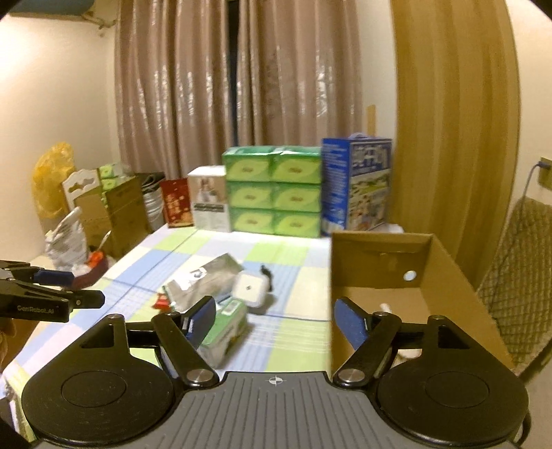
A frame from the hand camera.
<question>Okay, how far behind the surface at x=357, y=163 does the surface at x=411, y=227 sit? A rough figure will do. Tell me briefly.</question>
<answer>The range offset of the surface at x=411, y=227 beyond the surface at x=357, y=163 is 17 cm.</answer>
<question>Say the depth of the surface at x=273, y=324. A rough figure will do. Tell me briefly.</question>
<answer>The depth of the surface at x=273, y=324 is 45 cm.</answer>
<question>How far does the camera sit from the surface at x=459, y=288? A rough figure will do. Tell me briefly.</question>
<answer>From where the picture was taken, the surface at x=459, y=288 is about 32 cm away.</answer>
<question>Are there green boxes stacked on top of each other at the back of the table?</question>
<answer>Yes, several green boxes are stacked at the back of the table.</answer>
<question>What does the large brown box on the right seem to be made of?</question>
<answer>It seems to be made of cardboard.</answer>
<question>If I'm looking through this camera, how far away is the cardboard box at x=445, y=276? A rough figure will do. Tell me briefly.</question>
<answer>The range from the camera to the cardboard box at x=445, y=276 is 38 cm.</answer>
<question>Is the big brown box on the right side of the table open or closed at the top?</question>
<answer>The big brown box is open at the top.</answer>
